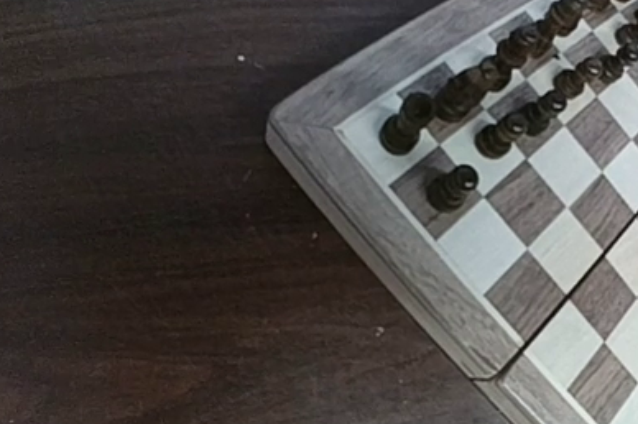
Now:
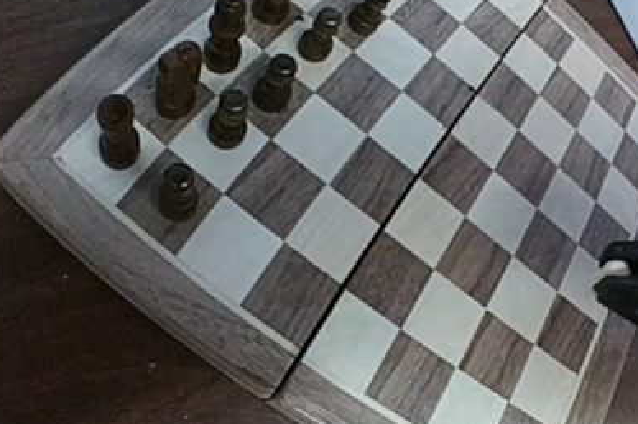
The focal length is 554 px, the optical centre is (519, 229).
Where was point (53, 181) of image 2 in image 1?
[332, 150]
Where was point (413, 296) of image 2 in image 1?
[618, 316]
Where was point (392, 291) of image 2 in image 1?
[603, 309]
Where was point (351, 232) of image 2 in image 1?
[580, 252]
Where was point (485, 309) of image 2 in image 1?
out of view
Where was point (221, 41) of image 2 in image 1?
[501, 65]
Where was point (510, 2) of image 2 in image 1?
out of view
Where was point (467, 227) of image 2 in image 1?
out of view
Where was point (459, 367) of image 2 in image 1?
out of view
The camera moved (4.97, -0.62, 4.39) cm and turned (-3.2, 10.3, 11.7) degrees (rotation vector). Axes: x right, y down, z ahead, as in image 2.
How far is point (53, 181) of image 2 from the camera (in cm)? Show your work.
In image 1: (332, 150)
Lens distortion: too large to triangulate
Depth ≈ 15.0 cm
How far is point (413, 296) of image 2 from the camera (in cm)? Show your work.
In image 1: (618, 316)
Lens distortion: small
With the camera's turn undone = (618, 316) rotated by (3.2, -10.3, -11.7) degrees = (530, 272)
Shift in x = 530 − 413 = 117 px
Pixels from centre = 530 − 519 = 11 px
Depth = (focal length × move right − pixels from centre × move ahead) ÷ shift = (554 × 4.97 − 11 × 4.39) ÷ 117 = (2753.38 − 48.29) ÷ 117 = 2705.09 ÷ 117 = 23.1 cm
